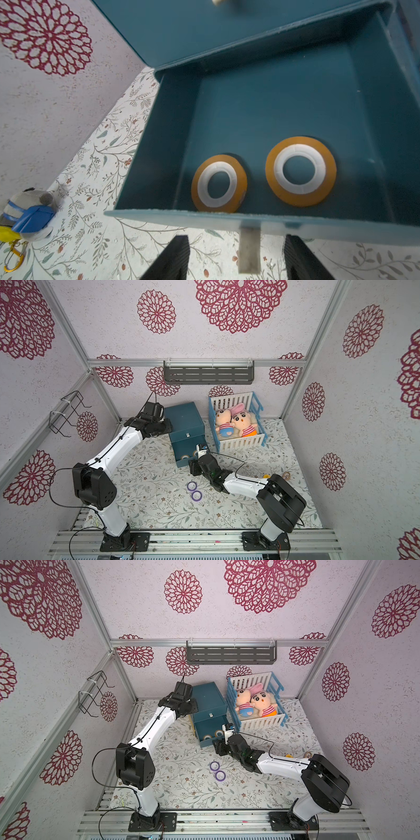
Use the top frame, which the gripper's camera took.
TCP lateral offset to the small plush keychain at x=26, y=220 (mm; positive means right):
-379
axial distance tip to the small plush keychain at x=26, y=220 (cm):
16.2
